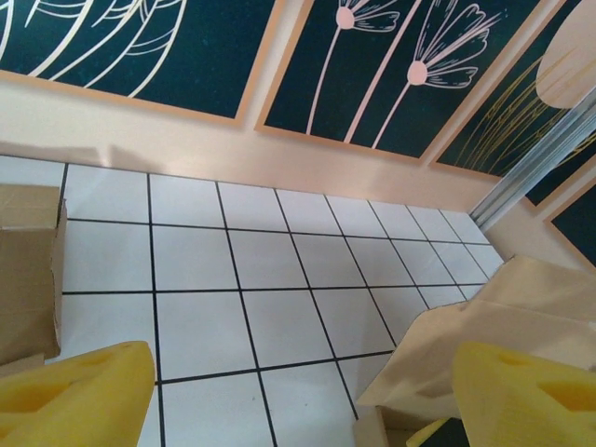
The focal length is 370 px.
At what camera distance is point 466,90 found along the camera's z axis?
580 millimetres

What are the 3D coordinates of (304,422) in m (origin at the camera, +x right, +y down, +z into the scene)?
(0.009, 0.200, 0.371)

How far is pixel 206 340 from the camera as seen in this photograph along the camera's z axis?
1.278 feet

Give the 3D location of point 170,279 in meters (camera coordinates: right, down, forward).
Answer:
(-0.144, 0.062, 0.422)

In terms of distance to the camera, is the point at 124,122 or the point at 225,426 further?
the point at 124,122

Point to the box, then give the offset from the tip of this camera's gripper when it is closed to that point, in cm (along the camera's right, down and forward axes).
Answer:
(483,326), offset (14.8, 4.6, 19.9)

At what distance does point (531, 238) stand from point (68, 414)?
2.891 feet

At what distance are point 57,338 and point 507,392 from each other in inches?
14.11

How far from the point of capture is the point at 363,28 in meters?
0.46

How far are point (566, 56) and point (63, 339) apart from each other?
31.00 inches

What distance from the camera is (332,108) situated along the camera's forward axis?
534 millimetres

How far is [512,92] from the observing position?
610 mm

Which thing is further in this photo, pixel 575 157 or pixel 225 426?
pixel 575 157

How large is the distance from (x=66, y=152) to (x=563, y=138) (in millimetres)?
850

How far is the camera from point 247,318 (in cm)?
42.7

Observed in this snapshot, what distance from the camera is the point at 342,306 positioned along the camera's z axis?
49.9cm

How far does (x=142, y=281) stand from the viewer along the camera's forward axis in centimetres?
40.6

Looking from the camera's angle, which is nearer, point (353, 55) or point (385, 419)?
point (385, 419)
